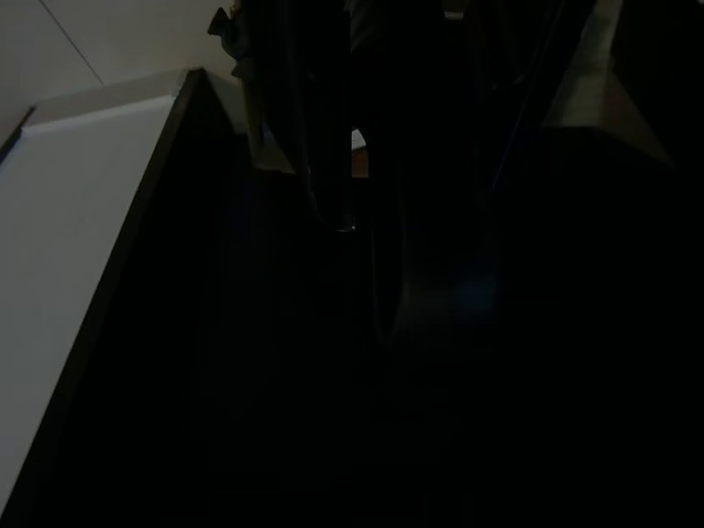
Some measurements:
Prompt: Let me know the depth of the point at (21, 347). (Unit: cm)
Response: 46.4 centimeters

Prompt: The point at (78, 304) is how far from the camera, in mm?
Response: 482 millimeters

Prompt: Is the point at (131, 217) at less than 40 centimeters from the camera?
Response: no

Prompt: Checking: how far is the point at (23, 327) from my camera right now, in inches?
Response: 19.0 inches

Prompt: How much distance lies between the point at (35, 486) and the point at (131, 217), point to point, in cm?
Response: 30.2 centimeters

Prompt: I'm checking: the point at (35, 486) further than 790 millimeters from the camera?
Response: no

